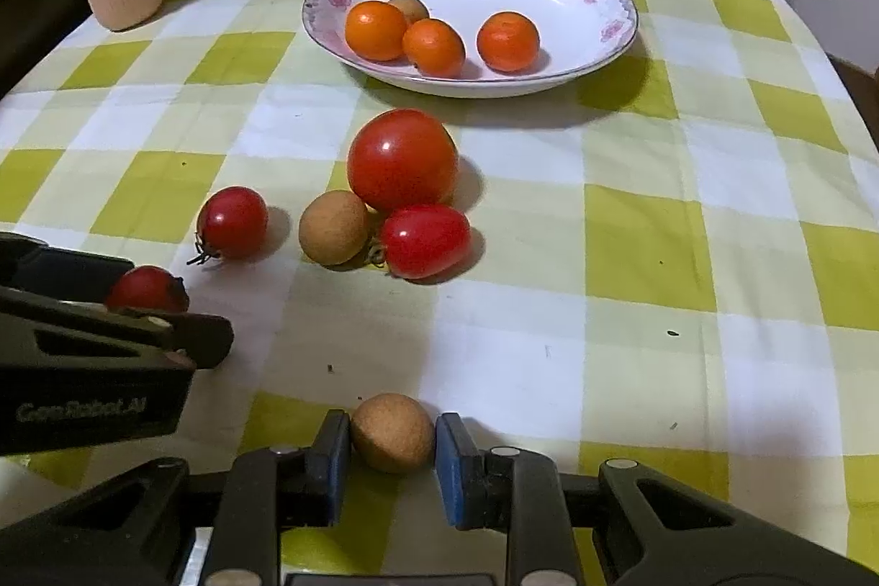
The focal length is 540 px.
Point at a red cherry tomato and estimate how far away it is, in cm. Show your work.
Pixel: (403, 159)
Edge pixels: (347, 168), (455, 149)
Size in the image = √((455 − 347)² + (168 − 149)²) = 110 px
True size ≈ 4.3 cm
Depth = focal length × true size / size in the image = 540 × 4.3 / 110 = 21.1 cm
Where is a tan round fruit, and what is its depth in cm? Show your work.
Pixel: (391, 425)
Edge pixels: (392, 393), (392, 473)
Size in the image = 473 − 393 = 80 px
True size ≈ 2.2 cm
Depth = focal length × true size / size in the image = 540 × 2.2 / 80 = 14.8 cm
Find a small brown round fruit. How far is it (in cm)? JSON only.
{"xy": [411, 6], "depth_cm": 26.3}
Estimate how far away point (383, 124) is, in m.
0.201
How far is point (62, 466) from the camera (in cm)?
17.2
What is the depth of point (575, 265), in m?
0.203
